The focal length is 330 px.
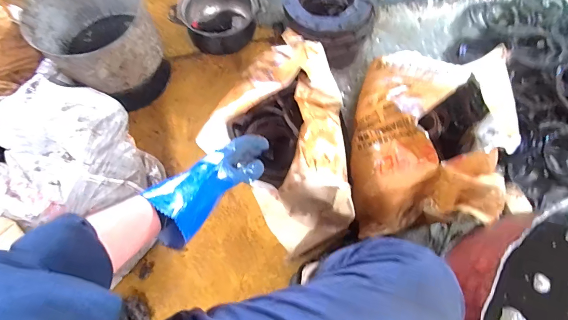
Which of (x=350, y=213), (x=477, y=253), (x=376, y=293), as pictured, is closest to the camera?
(x=376, y=293)

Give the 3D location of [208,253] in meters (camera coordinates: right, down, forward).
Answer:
(-0.183, 0.225, 0.825)

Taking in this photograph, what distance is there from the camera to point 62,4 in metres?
0.772

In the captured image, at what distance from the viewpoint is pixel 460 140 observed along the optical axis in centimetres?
83.4

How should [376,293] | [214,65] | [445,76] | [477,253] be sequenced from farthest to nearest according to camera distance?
[214,65] → [445,76] → [477,253] → [376,293]

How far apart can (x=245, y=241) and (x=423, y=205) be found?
1.409 ft

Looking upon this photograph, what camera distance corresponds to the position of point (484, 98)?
824mm

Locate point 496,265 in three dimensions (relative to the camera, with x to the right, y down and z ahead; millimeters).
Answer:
(302, 149, 484)

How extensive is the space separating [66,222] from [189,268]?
50.6 cm

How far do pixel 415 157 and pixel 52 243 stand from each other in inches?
25.85

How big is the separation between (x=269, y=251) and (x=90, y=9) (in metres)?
0.758

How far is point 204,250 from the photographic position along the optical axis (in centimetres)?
82.5

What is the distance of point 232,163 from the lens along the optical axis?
0.521 metres

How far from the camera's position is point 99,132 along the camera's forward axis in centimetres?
76.5

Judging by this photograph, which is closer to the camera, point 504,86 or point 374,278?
point 374,278

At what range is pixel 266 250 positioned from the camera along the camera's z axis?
82.9 cm

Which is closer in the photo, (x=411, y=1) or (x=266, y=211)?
(x=266, y=211)

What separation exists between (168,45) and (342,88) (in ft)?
1.765

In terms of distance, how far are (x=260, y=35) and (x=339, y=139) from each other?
1.648ft

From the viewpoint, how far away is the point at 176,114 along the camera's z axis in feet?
3.044

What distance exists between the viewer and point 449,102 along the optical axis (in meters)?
0.854

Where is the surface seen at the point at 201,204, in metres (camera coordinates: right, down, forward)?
(-0.111, 0.060, 0.453)

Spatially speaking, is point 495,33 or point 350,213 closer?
point 350,213
